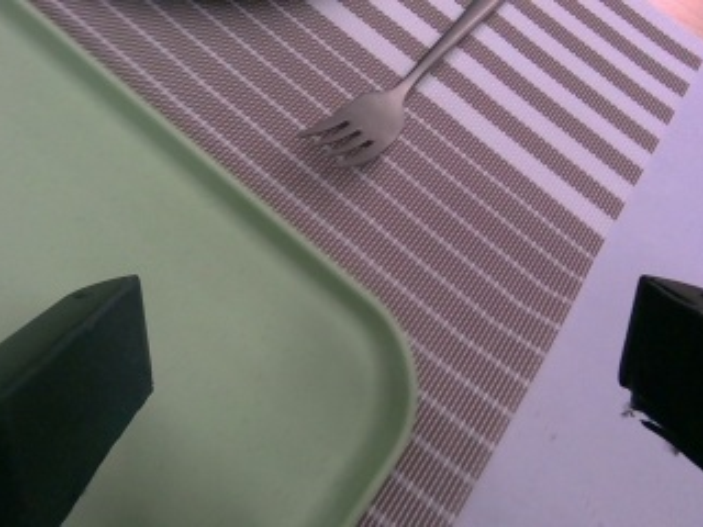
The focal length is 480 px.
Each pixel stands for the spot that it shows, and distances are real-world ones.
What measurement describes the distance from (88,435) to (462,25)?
21.4 centimetres

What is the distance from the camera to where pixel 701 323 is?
0.252 feet

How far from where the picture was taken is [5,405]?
0.177 feet

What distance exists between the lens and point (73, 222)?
0.14 metres

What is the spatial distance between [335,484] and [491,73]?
0.18 m

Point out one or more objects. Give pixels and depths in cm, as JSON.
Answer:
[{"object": "pale green plastic tray", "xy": [40, 165], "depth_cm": 14.7}]

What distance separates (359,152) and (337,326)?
0.07 metres

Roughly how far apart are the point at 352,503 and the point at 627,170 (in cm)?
18.2

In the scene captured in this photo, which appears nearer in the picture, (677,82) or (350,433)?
(350,433)

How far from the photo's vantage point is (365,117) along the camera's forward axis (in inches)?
7.28

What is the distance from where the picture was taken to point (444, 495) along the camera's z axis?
0.15 metres

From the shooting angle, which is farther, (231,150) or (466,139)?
(466,139)

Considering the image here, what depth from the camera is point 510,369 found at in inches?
6.53

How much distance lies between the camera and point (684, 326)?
3.14 inches

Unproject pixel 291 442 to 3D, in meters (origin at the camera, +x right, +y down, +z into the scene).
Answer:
(-0.018, 0.052, 0.139)

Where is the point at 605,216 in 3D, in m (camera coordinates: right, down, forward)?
(0.106, -0.020, 0.202)

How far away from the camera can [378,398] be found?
0.15 metres

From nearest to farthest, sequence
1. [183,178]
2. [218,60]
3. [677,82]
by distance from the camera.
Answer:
[183,178]
[218,60]
[677,82]
